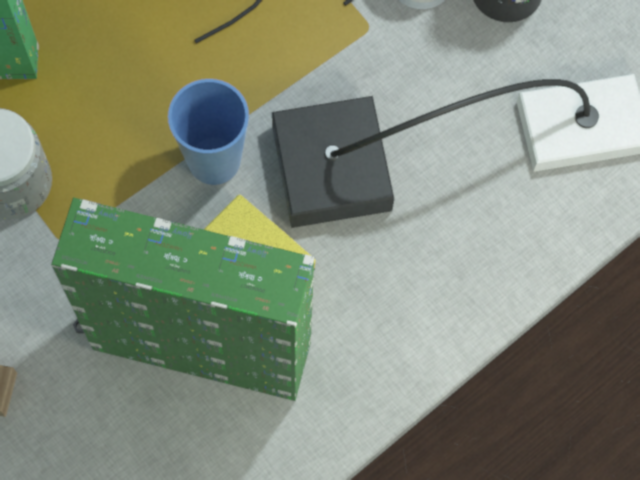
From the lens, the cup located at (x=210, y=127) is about 1.5 m away.
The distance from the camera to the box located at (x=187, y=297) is 1.2 m.
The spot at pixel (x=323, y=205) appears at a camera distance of 1.5 m.
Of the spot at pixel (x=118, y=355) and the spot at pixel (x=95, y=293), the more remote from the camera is the spot at pixel (x=118, y=355).
